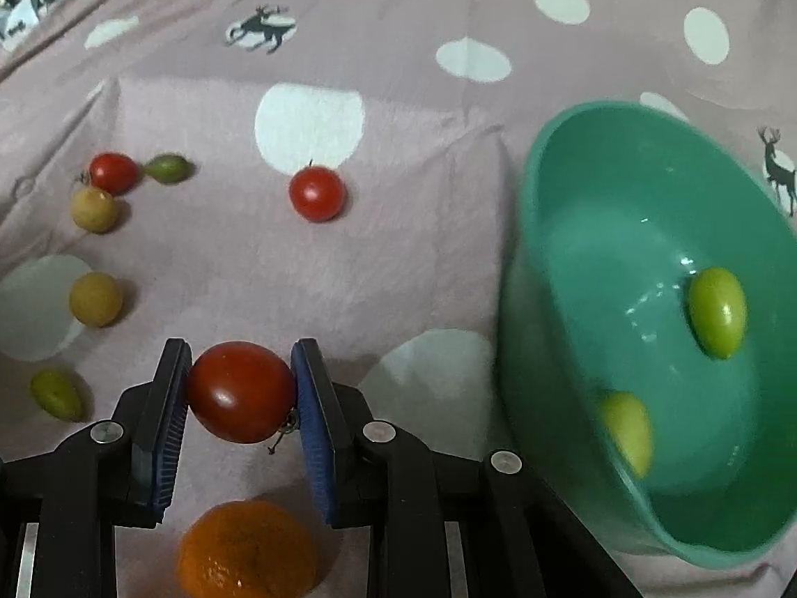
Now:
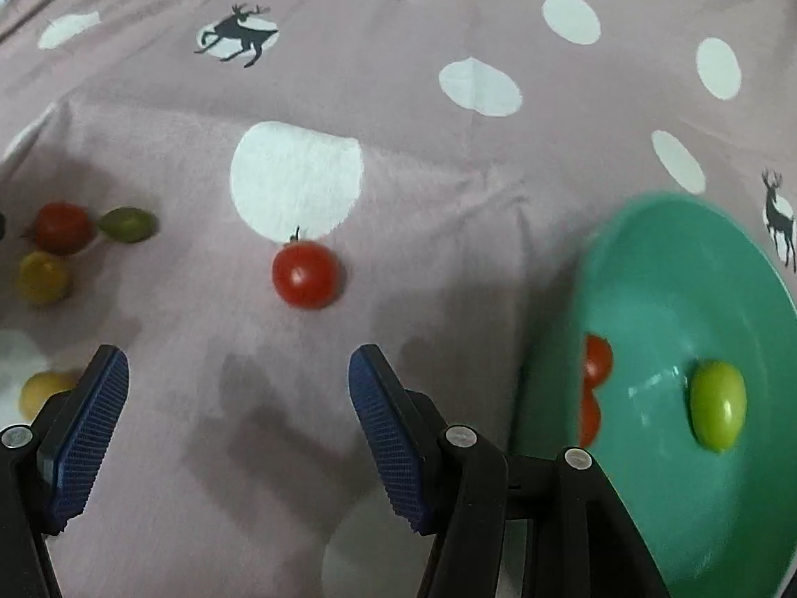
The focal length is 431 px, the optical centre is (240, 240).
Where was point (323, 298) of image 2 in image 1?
[332, 212]
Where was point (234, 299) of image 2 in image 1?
[258, 219]
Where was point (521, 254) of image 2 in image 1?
[500, 171]
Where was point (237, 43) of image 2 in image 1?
[261, 36]
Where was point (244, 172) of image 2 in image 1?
[265, 123]
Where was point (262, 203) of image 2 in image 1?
[282, 147]
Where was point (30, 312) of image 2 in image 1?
[81, 240]
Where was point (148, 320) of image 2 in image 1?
[184, 239]
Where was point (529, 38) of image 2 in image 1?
[521, 21]
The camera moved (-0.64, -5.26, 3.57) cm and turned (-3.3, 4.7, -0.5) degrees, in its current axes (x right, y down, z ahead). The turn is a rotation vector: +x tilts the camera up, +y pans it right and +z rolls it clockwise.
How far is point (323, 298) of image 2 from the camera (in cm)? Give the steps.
Match in image 1: (332, 212)
Lens distortion: small
With the camera's turn undone = (332, 212) rotated by (3.3, -4.7, 0.5) degrees = (296, 188)
Parallax in y = 188 - 298 = -110 px
Pixels from centre = 188 - 240 = -52 px
Depth = (focal length × move down - pixels from centre × move ahead) / parallax = (431 × (-5.26) - (-52) × 3.57) / (-110) = (-2267.06 - (-185.64)) / (-110) = -2081.42 / (-110) = 18.9 cm
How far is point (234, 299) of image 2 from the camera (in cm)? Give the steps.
Match in image 1: (258, 219)
Lens distortion: small
With the camera's turn undone = (258, 219) rotated by (3.3, -4.7, 0.5) degrees = (223, 194)
Parallax in y = 194 - 299 = -105 px
Pixels from centre = 194 - 240 = -46 px
Depth = (focal length × move down - pixels from centre × move ahead) / parallax = (431 × (-5.26) - (-46) × 3.57) / (-105) = (-2267.06 - (-164.22)) / (-105) = -2102.84 / (-105) = 20.0 cm
